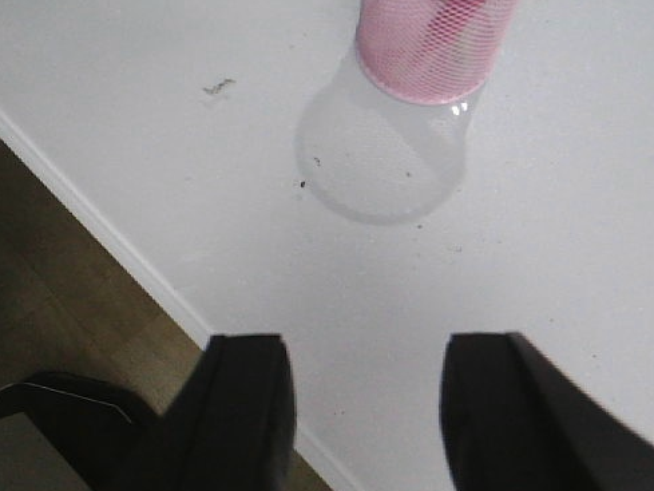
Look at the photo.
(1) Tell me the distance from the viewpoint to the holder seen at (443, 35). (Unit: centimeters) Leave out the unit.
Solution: 30.7
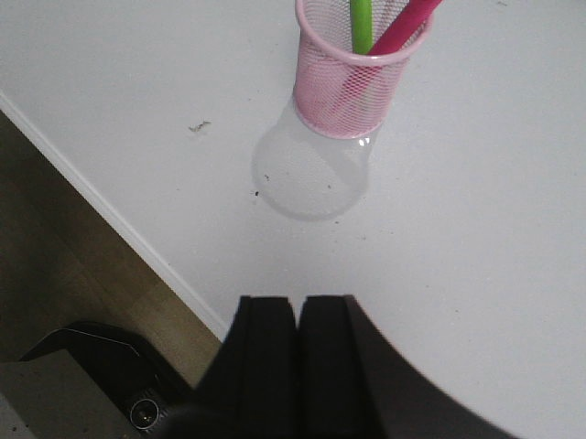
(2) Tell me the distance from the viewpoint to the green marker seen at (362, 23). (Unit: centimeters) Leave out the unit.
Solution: 31.8
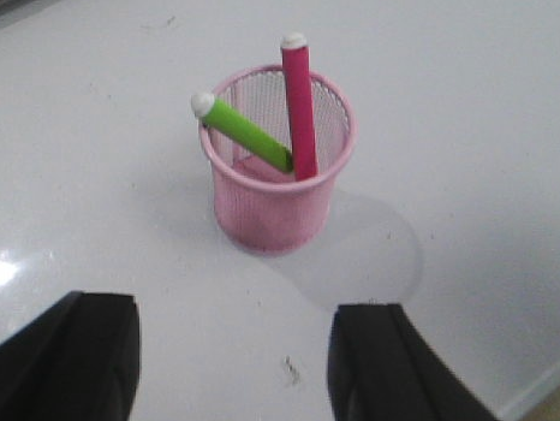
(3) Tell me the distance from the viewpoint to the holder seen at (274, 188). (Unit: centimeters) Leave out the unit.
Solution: 31.6
